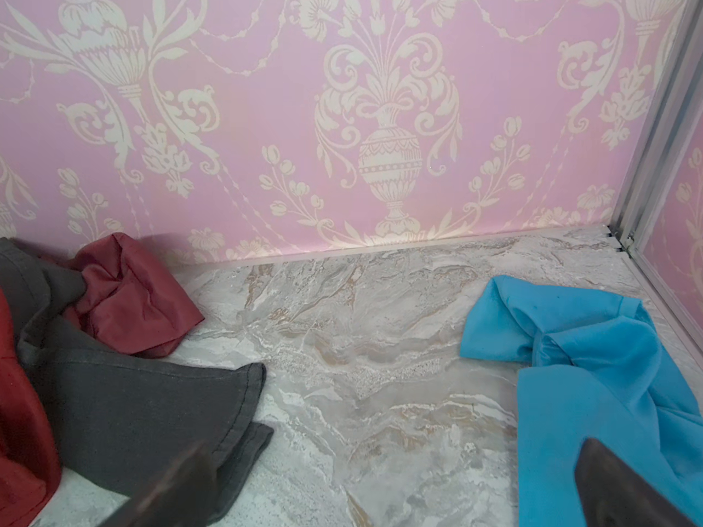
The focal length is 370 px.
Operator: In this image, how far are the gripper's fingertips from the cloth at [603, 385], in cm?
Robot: 24.6
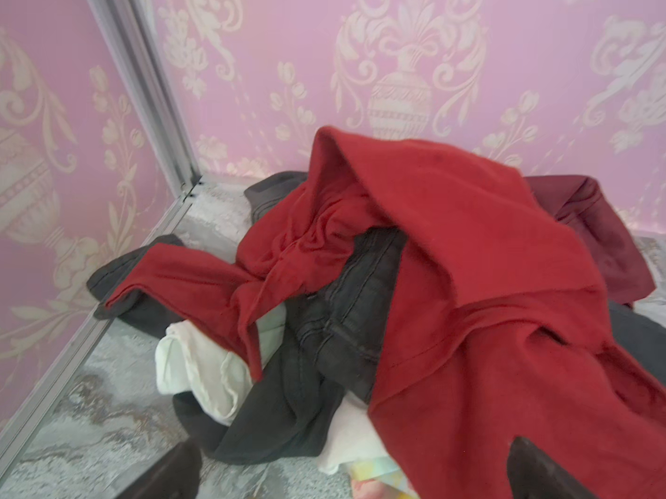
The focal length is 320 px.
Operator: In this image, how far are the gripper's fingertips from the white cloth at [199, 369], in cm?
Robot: 18.0
